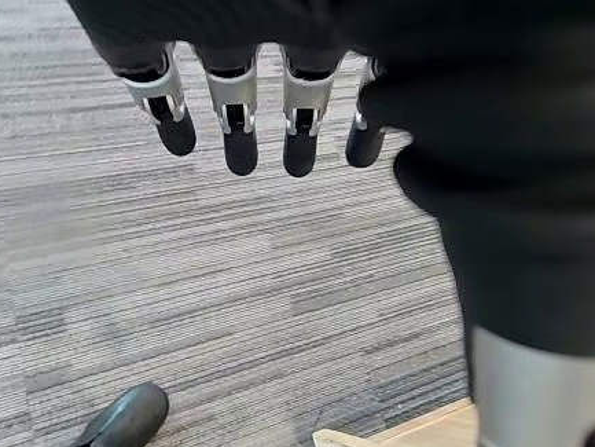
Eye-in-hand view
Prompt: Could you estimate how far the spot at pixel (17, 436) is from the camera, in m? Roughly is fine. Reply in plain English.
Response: The depth of the spot at pixel (17, 436) is 0.47 m.

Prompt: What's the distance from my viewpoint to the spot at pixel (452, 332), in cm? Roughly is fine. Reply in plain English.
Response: The spot at pixel (452, 332) lies at roughly 70 cm from the camera.

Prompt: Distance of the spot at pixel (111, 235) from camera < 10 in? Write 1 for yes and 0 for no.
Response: 0

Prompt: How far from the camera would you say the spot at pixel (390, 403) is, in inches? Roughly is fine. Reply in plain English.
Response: In this image, the depth of the spot at pixel (390, 403) is roughly 25 in.

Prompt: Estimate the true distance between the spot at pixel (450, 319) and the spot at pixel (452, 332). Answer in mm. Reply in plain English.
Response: Between the spot at pixel (450, 319) and the spot at pixel (452, 332), the distance is 20 mm.

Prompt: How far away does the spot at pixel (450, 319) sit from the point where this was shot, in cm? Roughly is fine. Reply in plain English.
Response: In camera coordinates, the spot at pixel (450, 319) has a depth of 71 cm.

